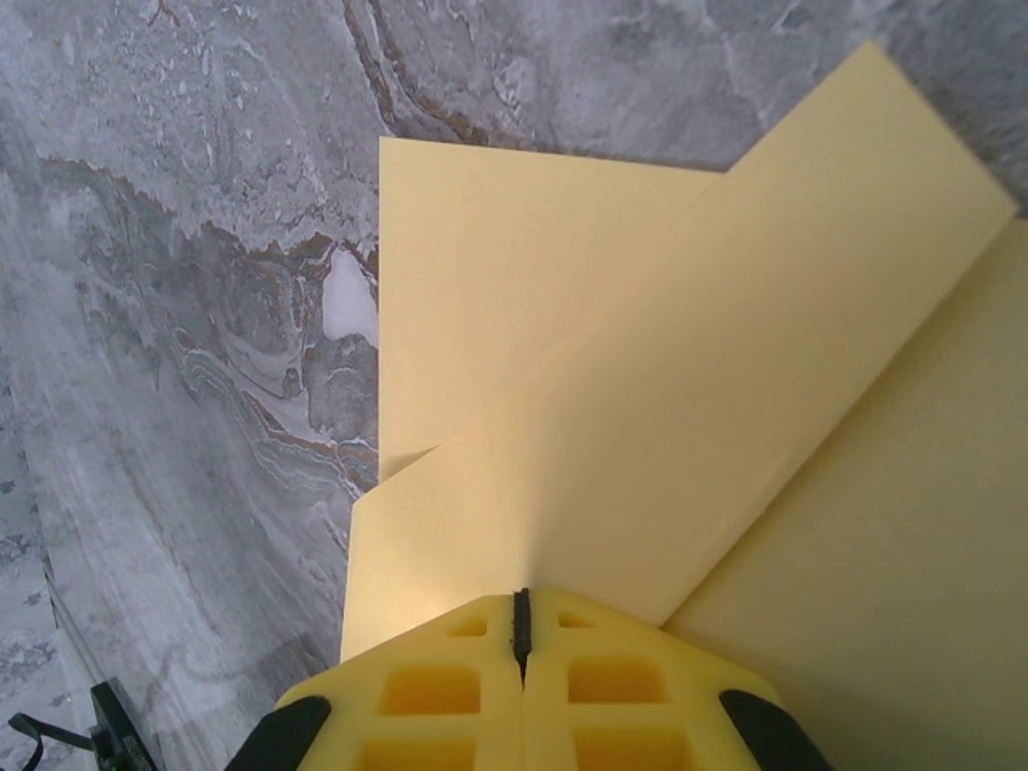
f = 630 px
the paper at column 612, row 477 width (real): 0.031 m
